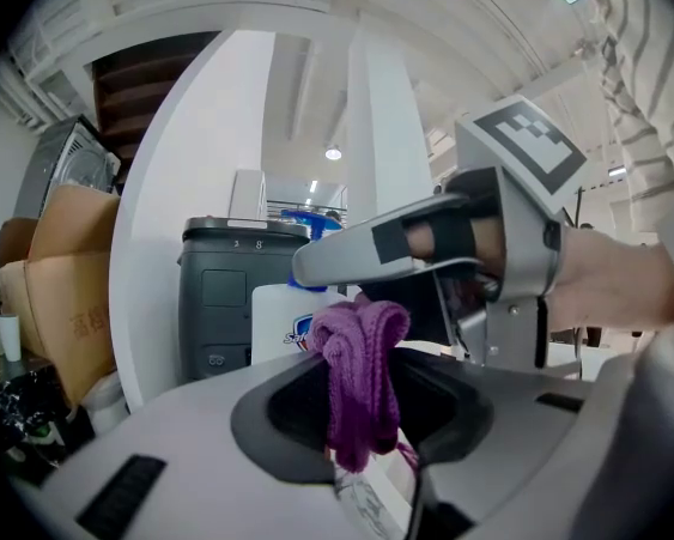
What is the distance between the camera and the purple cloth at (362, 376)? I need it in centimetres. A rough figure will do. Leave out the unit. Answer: 8
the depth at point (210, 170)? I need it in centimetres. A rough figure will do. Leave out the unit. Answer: 98
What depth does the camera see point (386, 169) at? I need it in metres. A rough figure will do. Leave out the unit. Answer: 0.45
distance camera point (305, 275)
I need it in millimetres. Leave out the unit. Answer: 111
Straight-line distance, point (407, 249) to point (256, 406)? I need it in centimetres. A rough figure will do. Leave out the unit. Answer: 8
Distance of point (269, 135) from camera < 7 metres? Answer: yep
